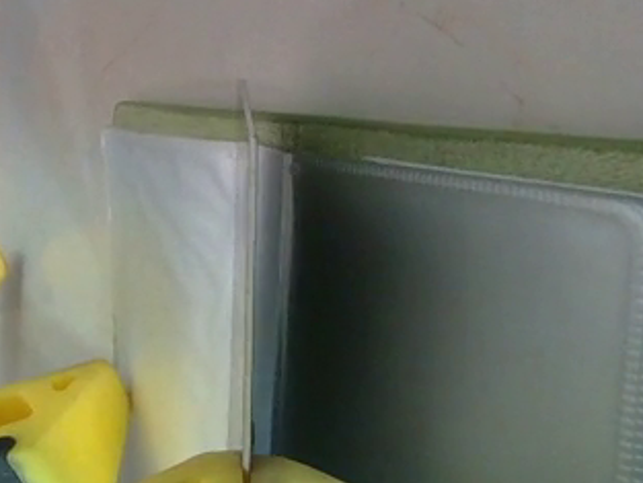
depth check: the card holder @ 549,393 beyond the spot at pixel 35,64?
No
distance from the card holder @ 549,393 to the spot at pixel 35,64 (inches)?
7.7 inches
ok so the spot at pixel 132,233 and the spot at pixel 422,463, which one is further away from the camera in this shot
The spot at pixel 132,233
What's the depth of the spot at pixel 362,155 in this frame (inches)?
4.7 inches
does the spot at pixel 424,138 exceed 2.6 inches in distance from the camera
Yes
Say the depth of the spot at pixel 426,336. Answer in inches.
4.3 inches
